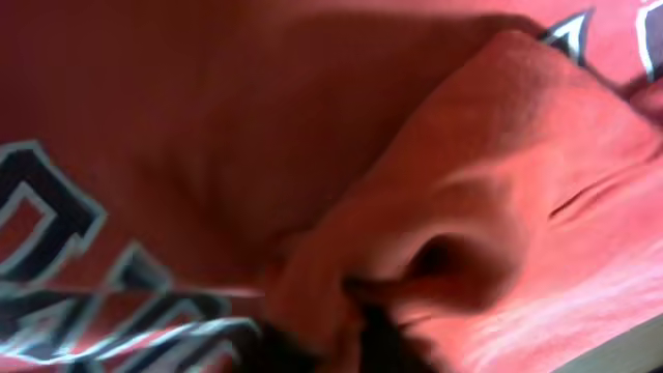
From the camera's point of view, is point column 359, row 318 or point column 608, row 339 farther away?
Point column 608, row 339.
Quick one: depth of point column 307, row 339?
About 2.6 in.
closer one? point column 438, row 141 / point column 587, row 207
Point column 438, row 141.
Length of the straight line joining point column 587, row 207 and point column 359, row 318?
About 3.8 in.
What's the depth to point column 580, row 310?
About 5.8 in.
